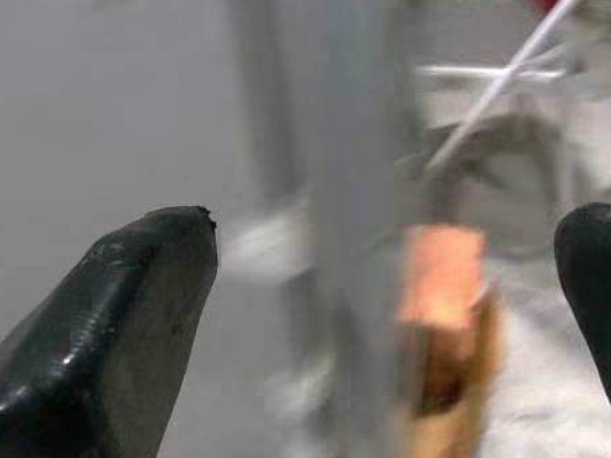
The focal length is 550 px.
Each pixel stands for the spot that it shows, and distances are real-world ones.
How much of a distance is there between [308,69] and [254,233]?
0.285 feet

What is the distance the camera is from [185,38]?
0.187 metres

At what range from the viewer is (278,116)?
0.199 metres

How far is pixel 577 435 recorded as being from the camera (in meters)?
0.830

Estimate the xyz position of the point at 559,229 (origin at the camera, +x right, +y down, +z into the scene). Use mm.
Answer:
(48, 0, 99)

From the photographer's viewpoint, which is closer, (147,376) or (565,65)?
(147,376)

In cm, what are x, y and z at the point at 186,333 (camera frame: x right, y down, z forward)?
(-1.9, 1.7, 9.3)

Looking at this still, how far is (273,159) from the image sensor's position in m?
0.214

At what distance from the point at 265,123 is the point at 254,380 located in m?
0.190

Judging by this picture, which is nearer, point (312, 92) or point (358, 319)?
point (312, 92)

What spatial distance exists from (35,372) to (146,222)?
31mm

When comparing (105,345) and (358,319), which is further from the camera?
(358,319)

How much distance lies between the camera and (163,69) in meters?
0.199

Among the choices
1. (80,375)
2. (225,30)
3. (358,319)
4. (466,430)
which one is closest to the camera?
(80,375)

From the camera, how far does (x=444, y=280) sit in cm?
82.9

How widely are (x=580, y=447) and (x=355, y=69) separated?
847 mm

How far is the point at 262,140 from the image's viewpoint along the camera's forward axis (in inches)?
8.22

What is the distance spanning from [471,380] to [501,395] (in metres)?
0.073

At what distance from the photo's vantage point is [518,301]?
102.1cm

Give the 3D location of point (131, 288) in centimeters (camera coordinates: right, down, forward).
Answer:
(-2.1, 0.7, 7.0)

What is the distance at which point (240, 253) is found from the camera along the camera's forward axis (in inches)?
10.16

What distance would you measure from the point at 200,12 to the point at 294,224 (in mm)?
94

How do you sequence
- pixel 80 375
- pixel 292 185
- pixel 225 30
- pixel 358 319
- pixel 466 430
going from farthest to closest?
1. pixel 466 430
2. pixel 358 319
3. pixel 292 185
4. pixel 225 30
5. pixel 80 375
